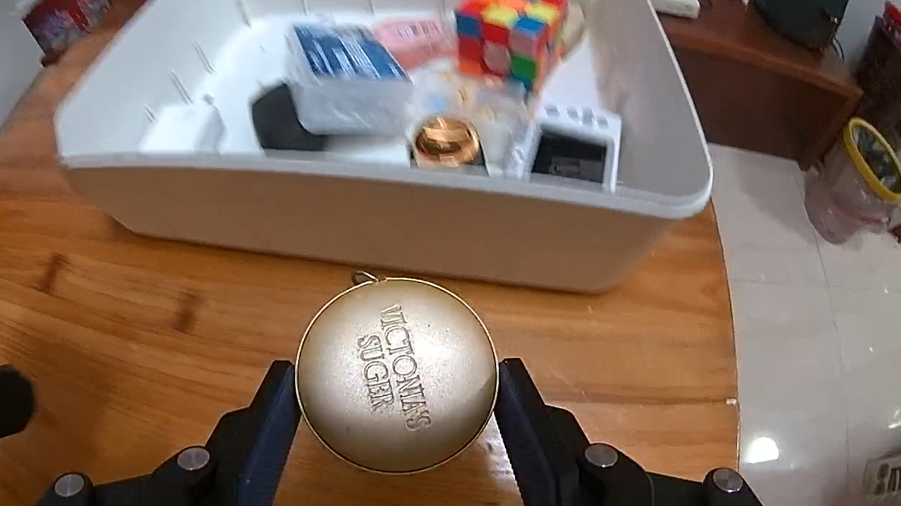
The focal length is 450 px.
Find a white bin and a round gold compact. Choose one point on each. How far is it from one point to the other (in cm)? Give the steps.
White bin: at (321, 212), depth ~ 17.0 cm
Round gold compact: at (397, 375), depth ~ 10.4 cm
Gap in the image plane ~ 5.4 cm
Depth gap = 17.0 - 10.4 = 6.6 cm
Distance = sqrt(gap in the image plane**2 + depth gap**2) = sqrt(5.4**2 + 6.6**2) = 8.5 cm
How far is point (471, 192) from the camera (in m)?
0.137
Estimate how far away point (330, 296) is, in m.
0.212
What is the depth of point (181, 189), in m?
0.172
